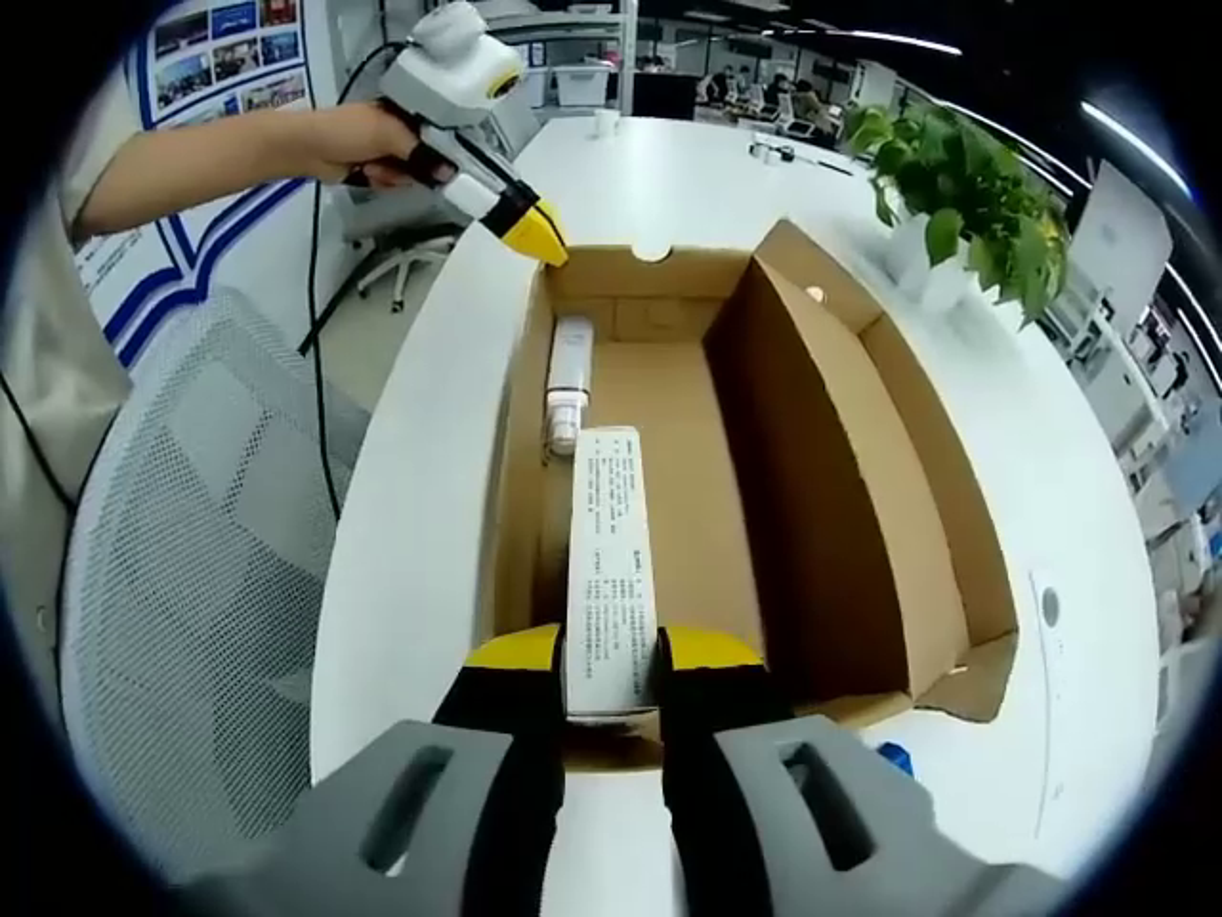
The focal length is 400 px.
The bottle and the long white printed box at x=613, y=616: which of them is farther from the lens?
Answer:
bottle
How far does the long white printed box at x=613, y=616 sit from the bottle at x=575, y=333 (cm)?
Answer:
22.2
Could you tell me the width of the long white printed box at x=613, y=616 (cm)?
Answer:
2.6
